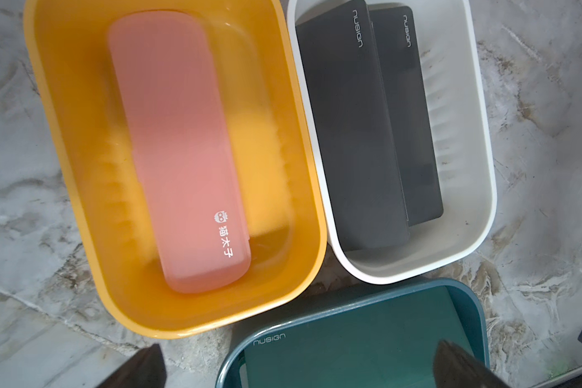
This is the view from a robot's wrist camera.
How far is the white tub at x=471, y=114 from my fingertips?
25.7 cm
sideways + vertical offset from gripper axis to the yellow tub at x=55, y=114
15.3 cm left; 5.4 cm up
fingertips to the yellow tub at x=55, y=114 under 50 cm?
yep
